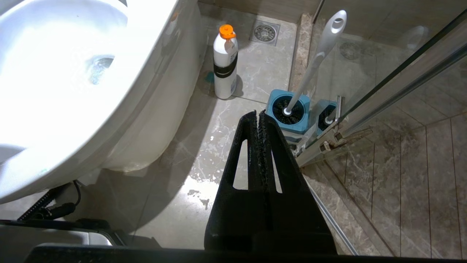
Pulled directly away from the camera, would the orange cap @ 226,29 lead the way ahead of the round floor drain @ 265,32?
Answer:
No
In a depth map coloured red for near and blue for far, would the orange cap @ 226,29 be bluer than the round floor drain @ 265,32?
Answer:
No
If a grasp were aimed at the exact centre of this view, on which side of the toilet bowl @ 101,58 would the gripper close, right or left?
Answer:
Right
